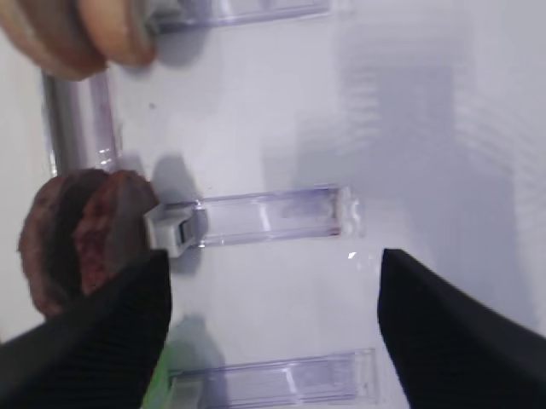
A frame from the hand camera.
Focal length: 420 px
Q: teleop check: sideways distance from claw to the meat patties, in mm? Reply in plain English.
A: The lateral shift required before the jaws line up with the meat patties is 96 mm to the left.
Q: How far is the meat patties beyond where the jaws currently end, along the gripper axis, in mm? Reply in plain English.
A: The meat patties lies ahead of the gripper tips, along the gripper axis, by 77 mm.
